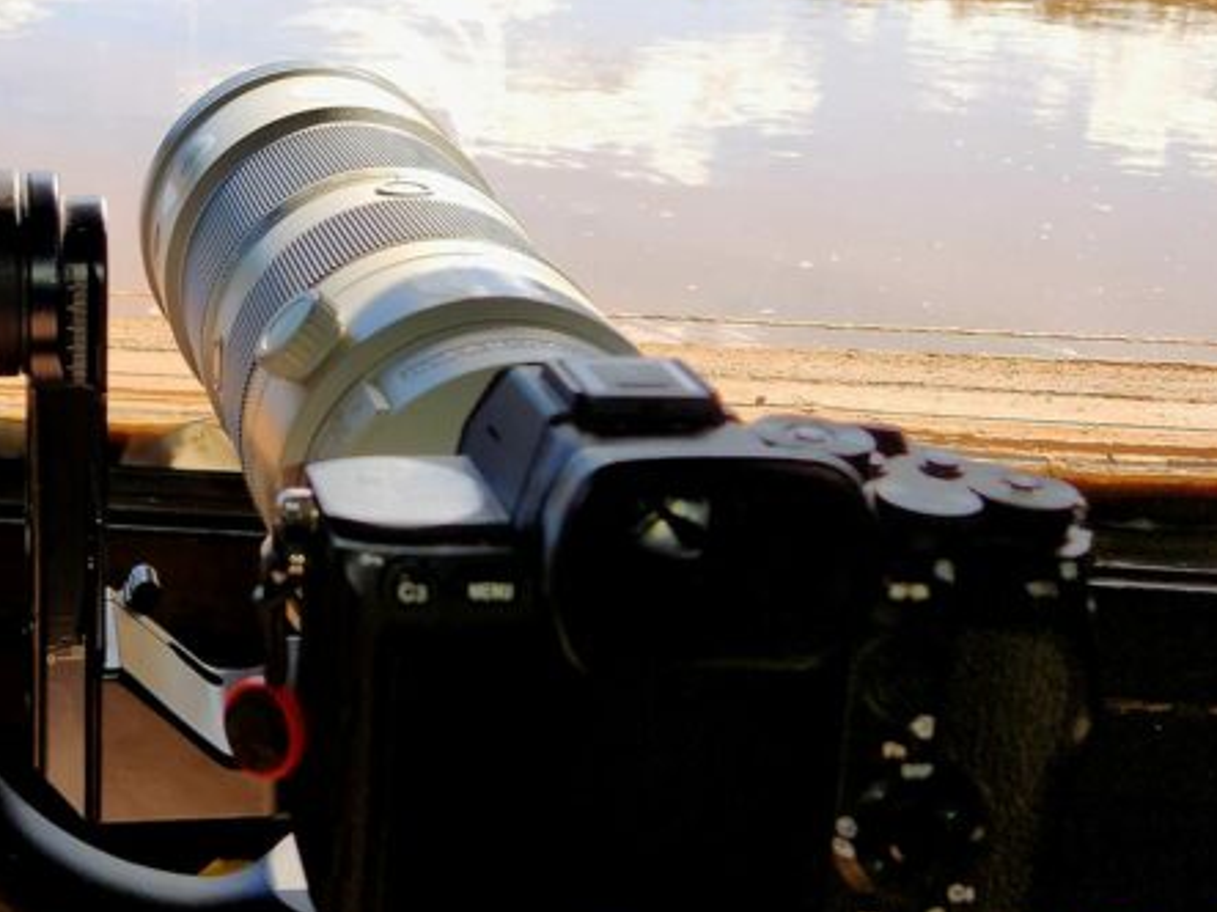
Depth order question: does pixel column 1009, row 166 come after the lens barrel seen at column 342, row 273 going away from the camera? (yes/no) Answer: Yes
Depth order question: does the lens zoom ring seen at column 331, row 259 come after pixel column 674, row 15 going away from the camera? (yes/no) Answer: No
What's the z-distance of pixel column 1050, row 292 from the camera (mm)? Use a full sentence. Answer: The z-distance from the camera to pixel column 1050, row 292 is 1165 mm.
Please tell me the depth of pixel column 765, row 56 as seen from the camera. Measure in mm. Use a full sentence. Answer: Measured from the camera, pixel column 765, row 56 is 1309 mm away.
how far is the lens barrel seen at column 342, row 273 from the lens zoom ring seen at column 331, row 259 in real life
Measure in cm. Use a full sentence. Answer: From the lens zoom ring seen at column 331, row 259 to the lens barrel seen at column 342, row 273 it is 1.5 cm.
